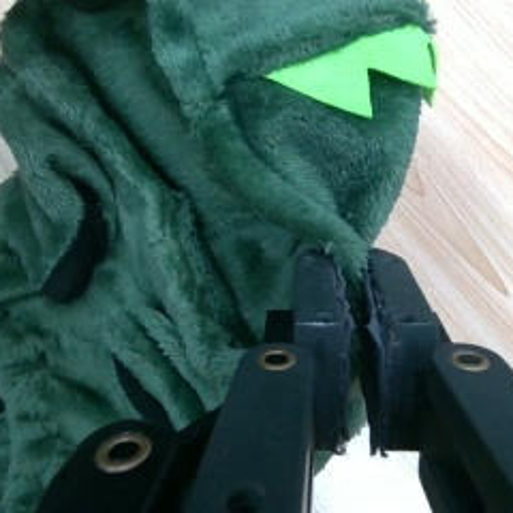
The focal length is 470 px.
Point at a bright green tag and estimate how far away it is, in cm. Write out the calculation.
Location: (394, 52)
Edges: (347, 46), (362, 114)
Apparent size = √((362 − 347)² + (114 − 46)²) = 70 px
Physical size ≈ 1.4 cm
Depth = focal length × physical size ÷ apparent size = 470 × 1.4 ÷ 70 = 9.4 cm
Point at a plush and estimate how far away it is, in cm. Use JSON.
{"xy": [195, 174], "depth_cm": 12.7}
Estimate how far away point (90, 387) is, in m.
0.167
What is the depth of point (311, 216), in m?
0.092
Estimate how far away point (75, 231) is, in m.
0.143
